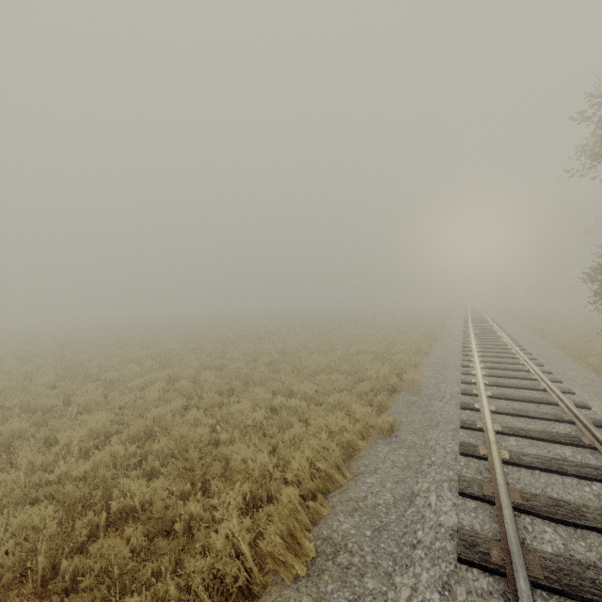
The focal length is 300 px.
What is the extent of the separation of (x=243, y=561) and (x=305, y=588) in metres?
0.78

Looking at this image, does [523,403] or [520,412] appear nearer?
[520,412]

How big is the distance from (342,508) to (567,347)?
15.0 m

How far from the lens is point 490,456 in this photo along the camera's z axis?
4602 mm

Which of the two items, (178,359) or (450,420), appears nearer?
(450,420)

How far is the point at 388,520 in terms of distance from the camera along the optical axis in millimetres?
3666

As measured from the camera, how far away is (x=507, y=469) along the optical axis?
4398 millimetres

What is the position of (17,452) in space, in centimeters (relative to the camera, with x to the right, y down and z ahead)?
(-558, 299, 593)

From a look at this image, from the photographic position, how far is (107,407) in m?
8.45

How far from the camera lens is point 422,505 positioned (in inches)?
149

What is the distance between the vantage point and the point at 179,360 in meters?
15.2

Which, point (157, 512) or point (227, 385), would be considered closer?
point (157, 512)

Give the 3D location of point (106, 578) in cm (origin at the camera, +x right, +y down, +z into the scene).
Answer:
(-210, 301, 326)

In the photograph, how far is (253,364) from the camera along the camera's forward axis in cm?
1256

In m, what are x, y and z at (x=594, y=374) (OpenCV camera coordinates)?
(9.52, 2.40, 9.78)

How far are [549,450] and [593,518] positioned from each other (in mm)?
1756

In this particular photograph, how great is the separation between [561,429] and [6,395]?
14080mm

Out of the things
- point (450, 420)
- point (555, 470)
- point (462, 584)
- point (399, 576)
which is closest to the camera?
point (462, 584)

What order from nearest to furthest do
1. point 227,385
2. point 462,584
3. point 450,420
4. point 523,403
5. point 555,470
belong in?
1. point 462,584
2. point 555,470
3. point 450,420
4. point 523,403
5. point 227,385

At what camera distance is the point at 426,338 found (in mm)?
19281

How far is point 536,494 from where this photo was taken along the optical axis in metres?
3.76
